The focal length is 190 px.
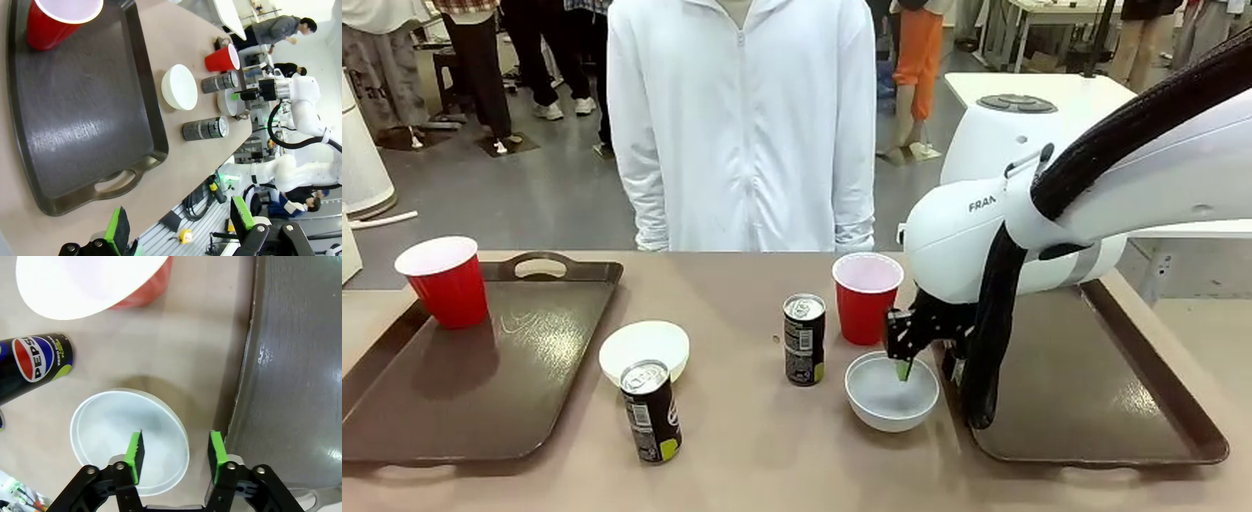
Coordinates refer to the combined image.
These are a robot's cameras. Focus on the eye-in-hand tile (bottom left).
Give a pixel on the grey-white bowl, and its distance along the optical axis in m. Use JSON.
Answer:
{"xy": [122, 437], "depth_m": 0.197}

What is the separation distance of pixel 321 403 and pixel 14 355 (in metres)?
0.29

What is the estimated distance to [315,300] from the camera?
0.464ft

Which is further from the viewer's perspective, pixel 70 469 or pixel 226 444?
pixel 70 469

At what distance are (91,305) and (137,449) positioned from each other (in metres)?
0.09

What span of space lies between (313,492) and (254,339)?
0.820 feet

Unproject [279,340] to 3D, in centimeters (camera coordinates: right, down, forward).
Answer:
(10.1, -4.5, 15.9)

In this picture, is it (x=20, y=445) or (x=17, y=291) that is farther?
(x=20, y=445)

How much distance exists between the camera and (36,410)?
8.67 inches

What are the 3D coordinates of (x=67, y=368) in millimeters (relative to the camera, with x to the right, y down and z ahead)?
(-109, -20, 182)

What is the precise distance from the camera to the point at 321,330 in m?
0.15

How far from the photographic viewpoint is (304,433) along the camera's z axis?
0.596 feet

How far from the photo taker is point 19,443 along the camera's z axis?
0.25 metres

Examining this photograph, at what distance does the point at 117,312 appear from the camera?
0.17 metres

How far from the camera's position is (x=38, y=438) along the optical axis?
0.771 ft

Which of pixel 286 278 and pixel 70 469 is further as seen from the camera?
pixel 70 469

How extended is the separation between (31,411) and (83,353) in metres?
0.13

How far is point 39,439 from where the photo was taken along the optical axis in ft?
0.77
